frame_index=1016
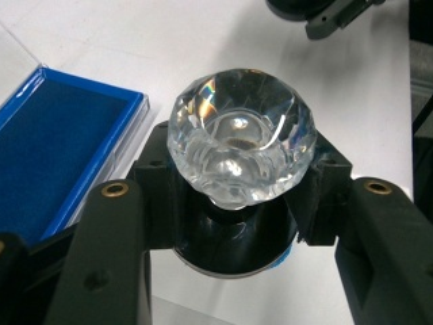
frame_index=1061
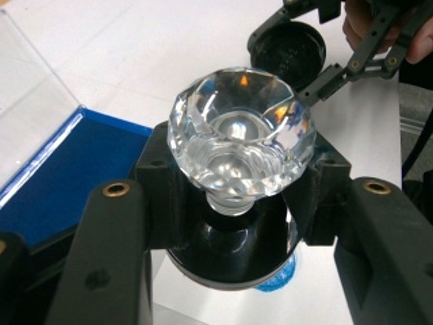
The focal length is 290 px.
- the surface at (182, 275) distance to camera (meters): 0.186
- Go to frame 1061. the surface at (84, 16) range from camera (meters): 0.374
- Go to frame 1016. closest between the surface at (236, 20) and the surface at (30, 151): surface at (30, 151)
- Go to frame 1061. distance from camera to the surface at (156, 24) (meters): 0.369
